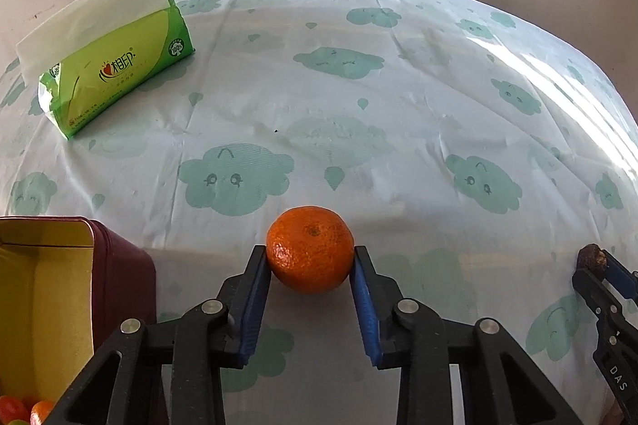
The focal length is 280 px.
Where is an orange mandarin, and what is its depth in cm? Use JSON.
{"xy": [309, 254], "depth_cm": 10.0}
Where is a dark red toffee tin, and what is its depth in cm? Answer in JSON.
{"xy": [119, 273], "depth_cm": 9.1}
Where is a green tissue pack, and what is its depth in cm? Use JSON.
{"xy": [117, 69], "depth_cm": 15.8}
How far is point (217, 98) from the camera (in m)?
0.184
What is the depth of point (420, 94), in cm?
19.6
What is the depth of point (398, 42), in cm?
23.2
